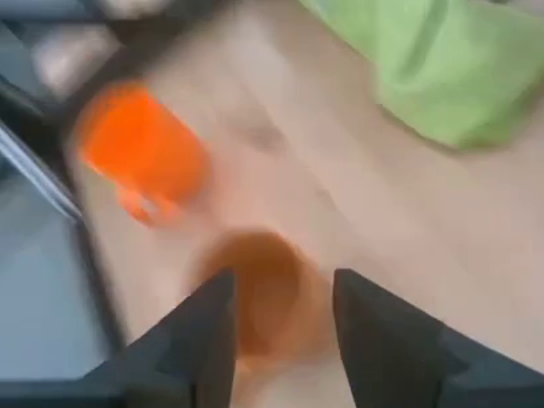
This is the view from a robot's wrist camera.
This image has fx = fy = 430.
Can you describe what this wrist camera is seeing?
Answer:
The camera looks down past two dark gripper fingers at a pale surface with a wood-like look. A bright orange cup lies on the left, a duller orange-brown round object sits just beyond the fingers, and a piece of green fabric is at the upper right. The picture is rather blurry, and a dark edge with a grey area beyond it runs along the left side.
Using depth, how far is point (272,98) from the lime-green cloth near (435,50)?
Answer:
Around 15.9 cm, point to point.
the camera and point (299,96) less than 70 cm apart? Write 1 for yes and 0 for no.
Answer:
1
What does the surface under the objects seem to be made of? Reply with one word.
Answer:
Wood
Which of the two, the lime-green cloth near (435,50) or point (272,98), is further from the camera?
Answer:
Point (272,98), I'd say.
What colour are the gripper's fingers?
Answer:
The gripper's fingers are dark grey, almost black.
